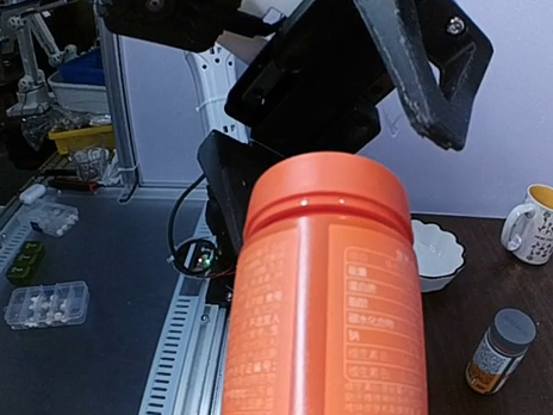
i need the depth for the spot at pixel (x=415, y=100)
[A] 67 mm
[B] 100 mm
B
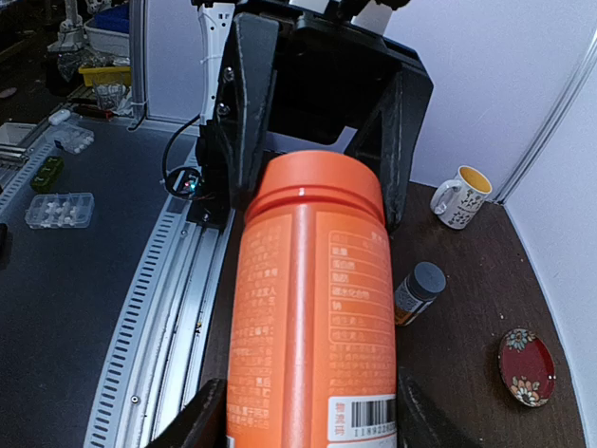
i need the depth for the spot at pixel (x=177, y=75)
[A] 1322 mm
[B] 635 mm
B
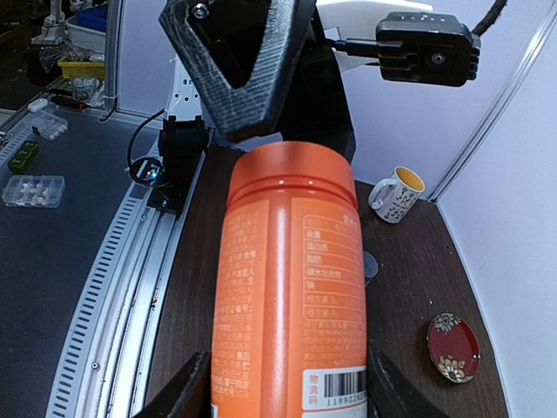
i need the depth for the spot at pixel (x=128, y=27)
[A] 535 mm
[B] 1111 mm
A
